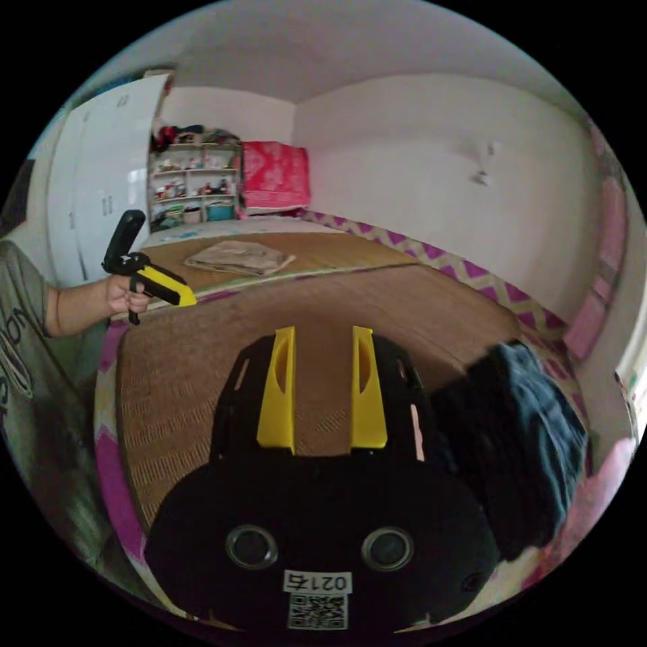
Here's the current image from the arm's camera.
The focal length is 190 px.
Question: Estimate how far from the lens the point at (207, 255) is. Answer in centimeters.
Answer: It's 86 cm away.

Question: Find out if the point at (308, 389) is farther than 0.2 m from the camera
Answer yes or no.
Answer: yes

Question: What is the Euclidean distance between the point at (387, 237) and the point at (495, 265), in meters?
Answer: 1.15 m

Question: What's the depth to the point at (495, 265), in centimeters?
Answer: Around 123 cm.

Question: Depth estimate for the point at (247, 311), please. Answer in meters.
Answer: The camera is 0.60 m from the point at (247, 311).

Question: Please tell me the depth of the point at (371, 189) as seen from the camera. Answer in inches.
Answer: The depth is 73 in.

